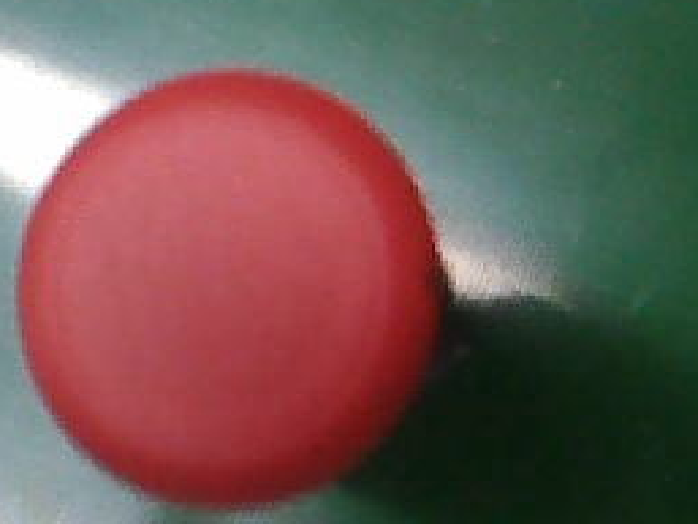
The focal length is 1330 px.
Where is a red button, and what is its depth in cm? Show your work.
Location: (232, 289)
Opposite edges: (78, 442), (382, 139)
Span in pixels = √((382 − 78)² + (442 − 139)²) = 429 px
Actual span ≈ 3.0 cm
Distance from the camera = focal length × actual span ÷ span in pixels = 1330 × 3.0 ÷ 429 = 9.3 cm
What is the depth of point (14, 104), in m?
0.197
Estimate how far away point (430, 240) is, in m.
0.096
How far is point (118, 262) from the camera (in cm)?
9.3
